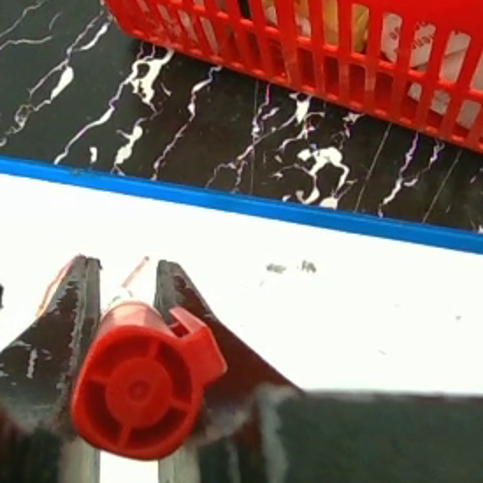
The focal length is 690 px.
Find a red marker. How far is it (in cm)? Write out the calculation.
Position in the image: (148, 369)
Edges: (86, 356), (201, 403)
Apparent size = sqrt((201 - 86)**2 + (403 - 356)**2) = 124 px
Actual size ~ 1.4 cm
Depth = focal length * actual size / apparent size = 690 * 1.4 / 124 = 7.8 cm
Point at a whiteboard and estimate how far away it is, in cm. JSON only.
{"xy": [355, 302], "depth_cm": 22.4}
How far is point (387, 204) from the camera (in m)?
0.380
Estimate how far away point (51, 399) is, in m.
0.077
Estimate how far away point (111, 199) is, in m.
0.244
